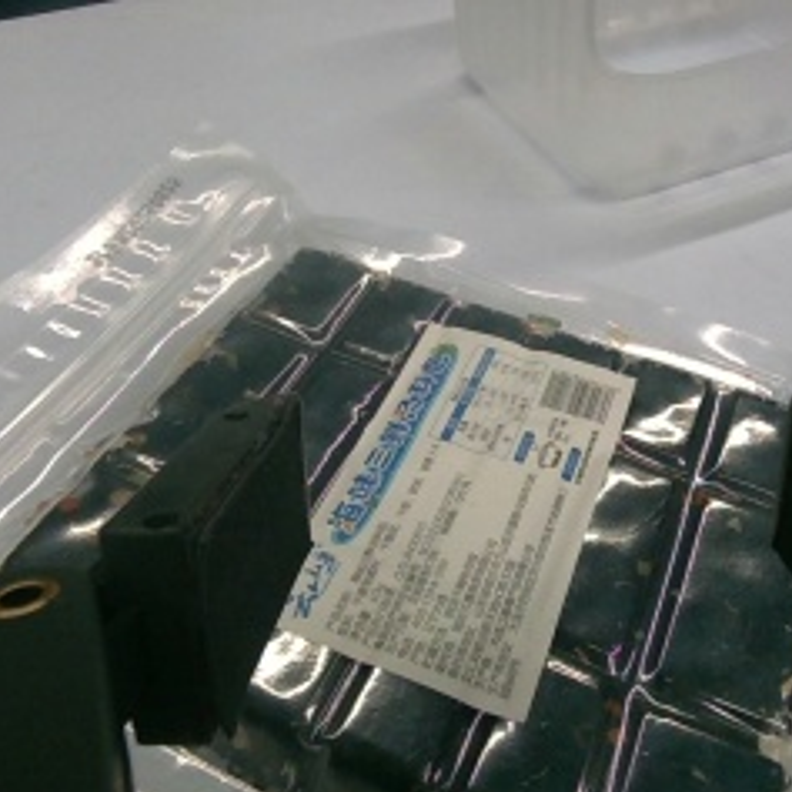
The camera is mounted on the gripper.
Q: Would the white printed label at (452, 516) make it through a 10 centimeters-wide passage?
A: Yep
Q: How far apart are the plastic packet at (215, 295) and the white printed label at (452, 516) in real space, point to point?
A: Approx. 12.5 centimeters
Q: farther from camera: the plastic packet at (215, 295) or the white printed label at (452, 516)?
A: The plastic packet
